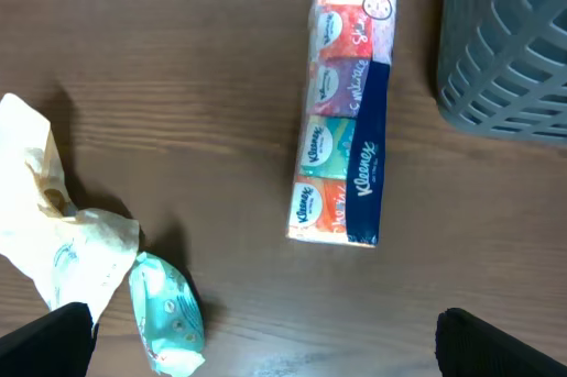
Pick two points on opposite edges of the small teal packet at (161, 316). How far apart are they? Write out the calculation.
Real size: about 5.8 cm
Endpoints: (135, 322), (200, 308)
Size in the image = sqrt((200 - 135)^2 + (322 - 308)^2) = 66 px
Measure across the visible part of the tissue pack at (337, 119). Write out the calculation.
Real size: about 7.0 cm
Endpoints: (304, 116), (386, 124)
Size in the image = sqrt((386 - 304)^2 + (124 - 116)^2) = 82 px
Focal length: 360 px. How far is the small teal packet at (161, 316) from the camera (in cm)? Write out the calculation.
Depth = focal length * real size / size in the image = 360 * 5.8 / 66 = 31.6 cm
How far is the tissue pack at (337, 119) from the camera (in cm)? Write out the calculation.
Depth = focal length * real size / size in the image = 360 * 7.0 / 82 = 30.7 cm
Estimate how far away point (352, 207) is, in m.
0.291
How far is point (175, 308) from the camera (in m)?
0.319
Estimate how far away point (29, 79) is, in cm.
41.5
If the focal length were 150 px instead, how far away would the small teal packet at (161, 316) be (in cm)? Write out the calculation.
Depth = focal length * real size / size in the image = 150 * 5.8 / 66 = 13.2 cm
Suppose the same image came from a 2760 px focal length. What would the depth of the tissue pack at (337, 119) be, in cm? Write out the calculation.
Depth = focal length * real size / size in the image = 2760 * 7.0 / 82 = 235.6 cm
